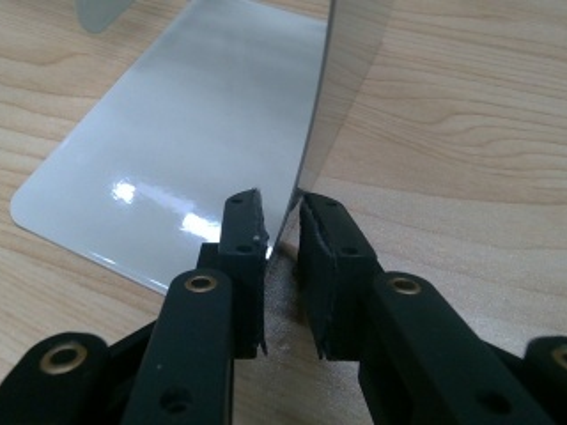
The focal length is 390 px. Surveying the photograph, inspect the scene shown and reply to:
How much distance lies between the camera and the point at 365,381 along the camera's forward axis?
2.82 inches

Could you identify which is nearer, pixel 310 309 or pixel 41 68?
pixel 310 309

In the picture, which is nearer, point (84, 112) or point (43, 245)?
point (43, 245)

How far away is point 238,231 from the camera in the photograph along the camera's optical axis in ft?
0.256

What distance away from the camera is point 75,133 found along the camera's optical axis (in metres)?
0.131

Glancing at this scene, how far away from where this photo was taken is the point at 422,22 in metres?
0.178

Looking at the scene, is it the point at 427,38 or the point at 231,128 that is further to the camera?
the point at 427,38

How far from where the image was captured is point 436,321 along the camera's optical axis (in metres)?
0.060

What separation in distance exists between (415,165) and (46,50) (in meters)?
0.155

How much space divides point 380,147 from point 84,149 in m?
0.103

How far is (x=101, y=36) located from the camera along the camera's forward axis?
0.526ft

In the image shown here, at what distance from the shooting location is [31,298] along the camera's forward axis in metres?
0.101

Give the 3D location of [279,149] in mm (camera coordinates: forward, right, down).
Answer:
(133, -2, -22)

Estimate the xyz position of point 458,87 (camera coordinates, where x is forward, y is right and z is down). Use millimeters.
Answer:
(157, 68, -49)

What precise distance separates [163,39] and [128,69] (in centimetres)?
2.3

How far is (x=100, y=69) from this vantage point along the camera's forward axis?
15.0cm

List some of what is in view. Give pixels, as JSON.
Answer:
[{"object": "upright plate", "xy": [344, 73]}]

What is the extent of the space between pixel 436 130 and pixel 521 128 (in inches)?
1.24
